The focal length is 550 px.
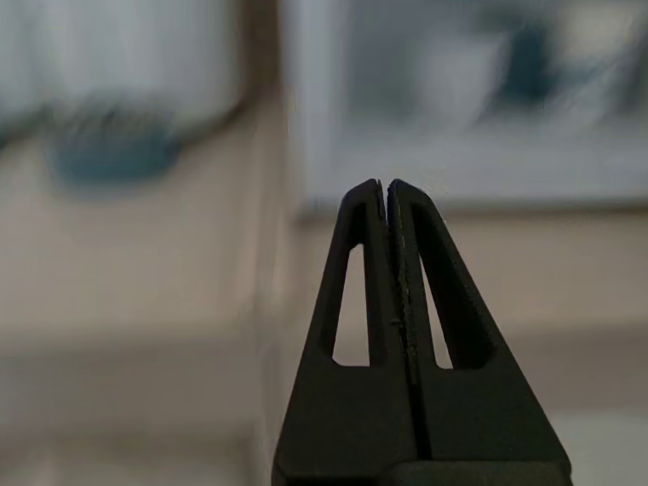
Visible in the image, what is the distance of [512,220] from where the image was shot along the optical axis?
18.14 inches

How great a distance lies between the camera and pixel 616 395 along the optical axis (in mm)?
403

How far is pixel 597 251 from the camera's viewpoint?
0.43 m

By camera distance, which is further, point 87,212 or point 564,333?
point 87,212

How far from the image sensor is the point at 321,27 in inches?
14.71

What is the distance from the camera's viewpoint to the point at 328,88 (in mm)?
397

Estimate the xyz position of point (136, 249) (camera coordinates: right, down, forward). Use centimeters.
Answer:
(-14.5, 0.5, 43.1)

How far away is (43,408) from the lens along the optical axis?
1.237 feet

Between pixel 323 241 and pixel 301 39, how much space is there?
0.15m

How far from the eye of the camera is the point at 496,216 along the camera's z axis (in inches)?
18.34

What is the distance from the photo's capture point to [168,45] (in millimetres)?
557

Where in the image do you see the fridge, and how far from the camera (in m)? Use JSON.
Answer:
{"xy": [516, 65], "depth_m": 0.523}

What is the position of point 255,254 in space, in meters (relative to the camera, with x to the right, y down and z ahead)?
(-0.046, 0.007, 0.374)

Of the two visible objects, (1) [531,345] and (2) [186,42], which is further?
(2) [186,42]

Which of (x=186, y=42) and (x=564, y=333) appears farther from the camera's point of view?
(x=186, y=42)

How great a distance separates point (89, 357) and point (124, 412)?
0.185 ft

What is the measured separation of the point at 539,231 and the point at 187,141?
37.7 centimetres
